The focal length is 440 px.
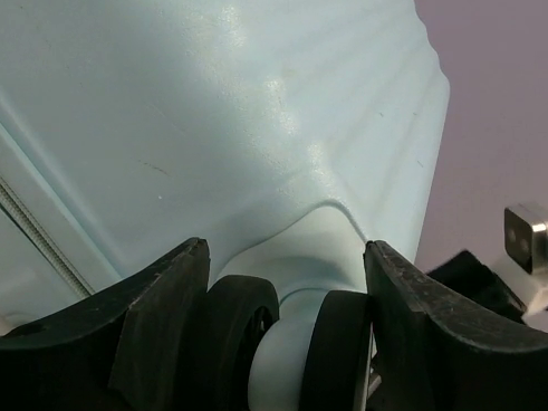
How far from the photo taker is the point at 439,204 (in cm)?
77.3

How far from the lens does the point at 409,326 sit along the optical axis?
8.6cm

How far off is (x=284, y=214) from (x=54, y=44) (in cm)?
15.6

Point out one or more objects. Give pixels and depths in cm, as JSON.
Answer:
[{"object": "luggage", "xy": [223, 72], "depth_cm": 23.5}]

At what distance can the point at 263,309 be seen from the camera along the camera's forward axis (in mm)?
136

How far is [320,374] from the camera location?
109 mm

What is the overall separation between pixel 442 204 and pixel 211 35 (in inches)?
25.26

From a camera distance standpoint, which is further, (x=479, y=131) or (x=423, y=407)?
(x=479, y=131)

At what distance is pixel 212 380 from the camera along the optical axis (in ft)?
0.355

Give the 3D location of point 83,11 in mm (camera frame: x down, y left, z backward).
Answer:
(-100, 99, -228)

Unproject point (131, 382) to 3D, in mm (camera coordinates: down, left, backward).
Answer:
(33, 27, -84)

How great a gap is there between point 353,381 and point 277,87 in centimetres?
18.3

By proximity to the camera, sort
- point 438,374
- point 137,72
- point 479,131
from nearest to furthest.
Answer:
point 438,374
point 137,72
point 479,131

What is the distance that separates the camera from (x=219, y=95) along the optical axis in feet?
0.771

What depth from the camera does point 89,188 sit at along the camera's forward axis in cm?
28.1

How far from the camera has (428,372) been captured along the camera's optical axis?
0.238ft

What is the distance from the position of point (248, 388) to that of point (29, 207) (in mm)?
242

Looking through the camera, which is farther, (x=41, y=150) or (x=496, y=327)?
(x=41, y=150)
